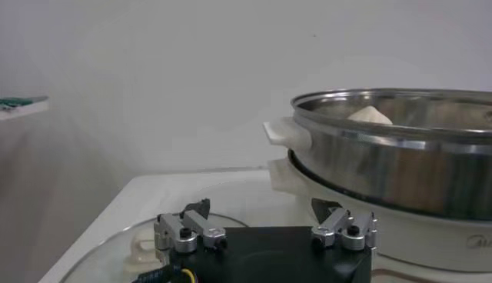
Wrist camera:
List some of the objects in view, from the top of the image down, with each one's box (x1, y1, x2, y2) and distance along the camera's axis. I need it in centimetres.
- stainless steel steamer pot: [264, 88, 492, 221]; 19.0 cm
- green object: [0, 98, 34, 108]; 44.4 cm
- white electric cooker: [269, 158, 492, 283]; 21.8 cm

